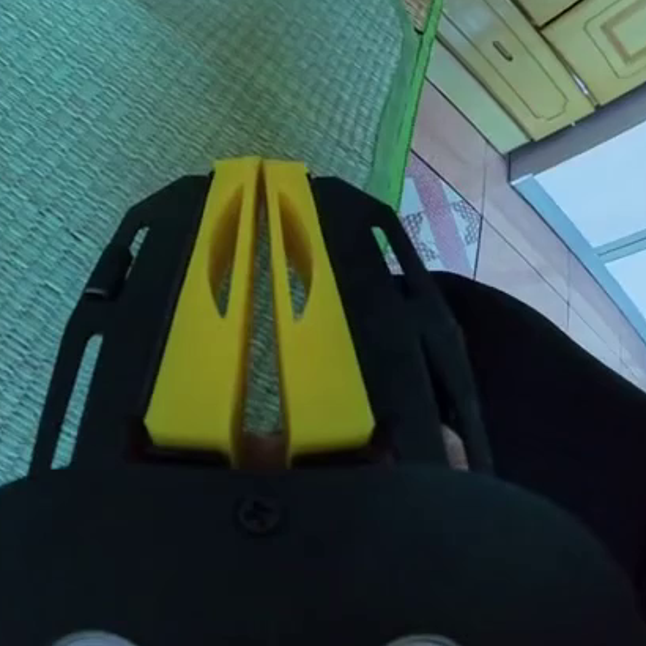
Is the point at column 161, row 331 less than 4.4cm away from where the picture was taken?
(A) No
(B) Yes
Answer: (A)
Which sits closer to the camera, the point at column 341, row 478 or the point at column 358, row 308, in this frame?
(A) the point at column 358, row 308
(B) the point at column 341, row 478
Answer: (B)
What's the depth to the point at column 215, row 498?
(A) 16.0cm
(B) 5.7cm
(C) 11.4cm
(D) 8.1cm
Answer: (B)
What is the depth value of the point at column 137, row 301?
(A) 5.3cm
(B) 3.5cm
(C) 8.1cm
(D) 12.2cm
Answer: (C)
